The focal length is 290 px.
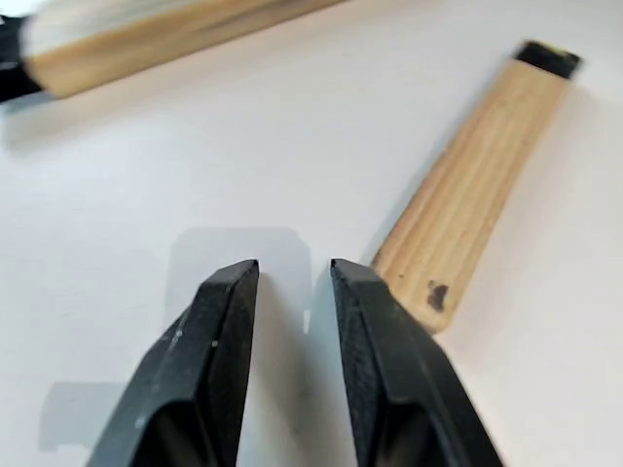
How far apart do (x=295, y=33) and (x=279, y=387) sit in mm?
171

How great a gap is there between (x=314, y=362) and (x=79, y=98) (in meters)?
0.162

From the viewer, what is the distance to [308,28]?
159 mm

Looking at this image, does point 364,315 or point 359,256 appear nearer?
point 364,315

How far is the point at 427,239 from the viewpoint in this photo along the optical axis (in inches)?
3.94

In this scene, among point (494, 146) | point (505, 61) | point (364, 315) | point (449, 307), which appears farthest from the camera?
point (505, 61)

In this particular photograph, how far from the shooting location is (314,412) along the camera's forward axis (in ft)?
0.291

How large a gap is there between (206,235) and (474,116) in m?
0.118

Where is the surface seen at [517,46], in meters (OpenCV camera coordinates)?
(0.111, -0.107, 0.153)

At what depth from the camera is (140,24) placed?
13.2cm

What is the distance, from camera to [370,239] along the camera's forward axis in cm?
11.4

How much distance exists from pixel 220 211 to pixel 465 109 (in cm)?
12.2

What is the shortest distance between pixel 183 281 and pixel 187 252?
0.011m

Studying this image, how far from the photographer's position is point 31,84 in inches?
5.24

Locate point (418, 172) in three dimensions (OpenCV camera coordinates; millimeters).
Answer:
(48, -33, 126)

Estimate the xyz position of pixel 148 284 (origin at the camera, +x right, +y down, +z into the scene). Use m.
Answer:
(-0.055, 0.012, 0.105)

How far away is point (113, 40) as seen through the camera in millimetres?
132

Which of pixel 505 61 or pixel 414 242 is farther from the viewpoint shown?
pixel 505 61

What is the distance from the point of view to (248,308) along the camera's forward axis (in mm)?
85

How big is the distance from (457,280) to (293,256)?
5.6 centimetres

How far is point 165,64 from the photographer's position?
14.9 centimetres

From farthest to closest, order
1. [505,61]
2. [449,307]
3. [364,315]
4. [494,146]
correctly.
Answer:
1. [505,61]
2. [494,146]
3. [449,307]
4. [364,315]
